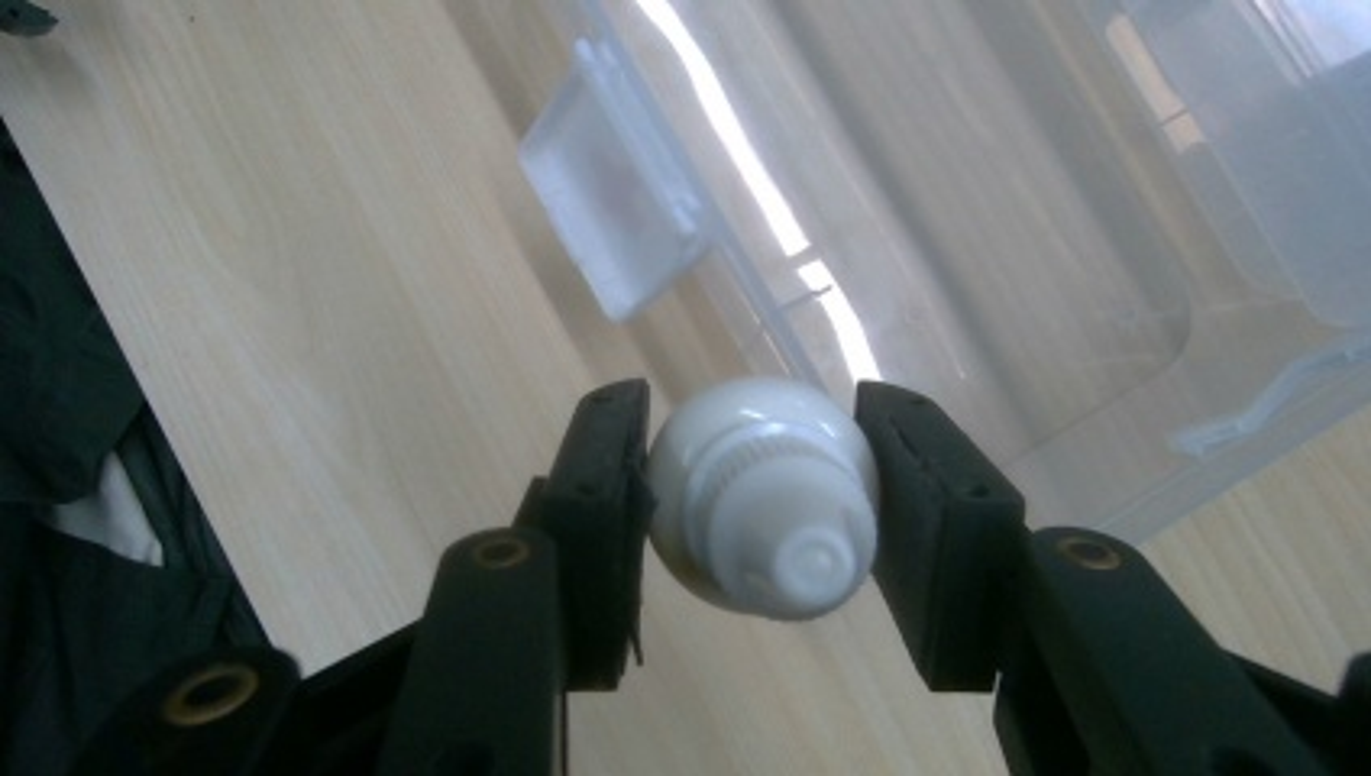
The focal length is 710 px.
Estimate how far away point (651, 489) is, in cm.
8.8
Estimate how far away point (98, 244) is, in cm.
27.9
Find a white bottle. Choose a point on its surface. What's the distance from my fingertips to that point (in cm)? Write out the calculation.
Where the fingertips would meet: at (739, 428), depth ≈ 11.2 cm
White bottle: at (758, 460), depth ≈ 7.9 cm
Ahead = object depth − fingertip depth = 7.9 − 11.2 = -3.3 cm
Right of the fingertips ≈ -0.1 cm
Down from the fingertips ≈ 0.2 cm
Straight-line distance = √(ahead² + right² + down²) = √((-3.3)² + (-0.1)² + 0.2²) = 3.3 cm
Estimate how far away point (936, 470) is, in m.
0.079
